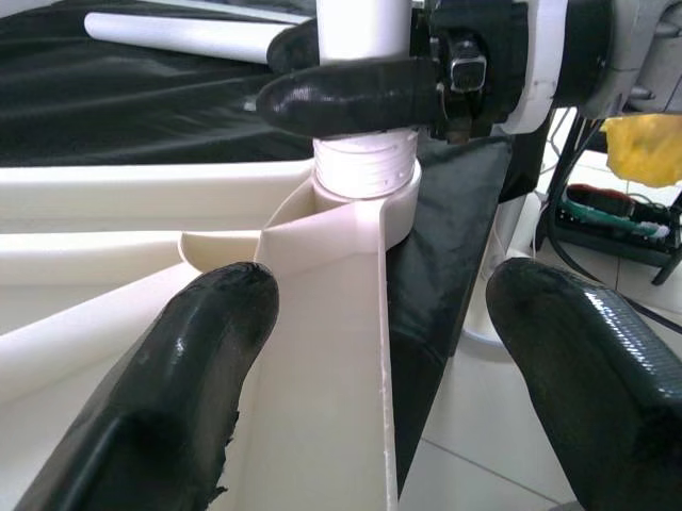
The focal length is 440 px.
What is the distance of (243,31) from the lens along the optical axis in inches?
14.98

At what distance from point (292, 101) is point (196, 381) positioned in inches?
4.47

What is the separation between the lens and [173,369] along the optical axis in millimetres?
60

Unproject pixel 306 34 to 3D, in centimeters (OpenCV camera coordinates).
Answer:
(-1.7, -9.4, 18.3)

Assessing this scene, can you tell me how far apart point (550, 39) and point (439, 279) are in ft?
0.343

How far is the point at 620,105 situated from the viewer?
159 millimetres

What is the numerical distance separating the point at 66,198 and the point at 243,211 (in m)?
0.088

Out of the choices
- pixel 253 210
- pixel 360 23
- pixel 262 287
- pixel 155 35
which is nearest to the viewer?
pixel 262 287

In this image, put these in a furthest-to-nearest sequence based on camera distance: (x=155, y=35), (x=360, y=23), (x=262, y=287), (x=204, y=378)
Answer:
(x=155, y=35) → (x=360, y=23) → (x=262, y=287) → (x=204, y=378)

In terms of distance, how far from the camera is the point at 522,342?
0.287ft

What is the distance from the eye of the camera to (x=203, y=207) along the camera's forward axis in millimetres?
222

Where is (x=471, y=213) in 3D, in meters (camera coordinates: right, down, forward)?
(0.068, -0.023, 0.234)

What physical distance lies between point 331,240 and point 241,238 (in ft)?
0.136

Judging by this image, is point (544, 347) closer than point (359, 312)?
Yes

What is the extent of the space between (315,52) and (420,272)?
0.354 ft

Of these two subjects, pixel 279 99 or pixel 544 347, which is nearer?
pixel 544 347

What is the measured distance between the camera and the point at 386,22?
0.148 meters

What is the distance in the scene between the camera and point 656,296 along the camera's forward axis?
898mm

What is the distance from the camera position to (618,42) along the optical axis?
143 millimetres

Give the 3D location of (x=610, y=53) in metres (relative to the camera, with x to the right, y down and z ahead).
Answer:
(0.090, -0.069, 0.147)

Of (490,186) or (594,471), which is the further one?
(490,186)

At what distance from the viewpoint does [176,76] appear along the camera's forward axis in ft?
1.275

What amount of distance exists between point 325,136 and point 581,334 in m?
0.117
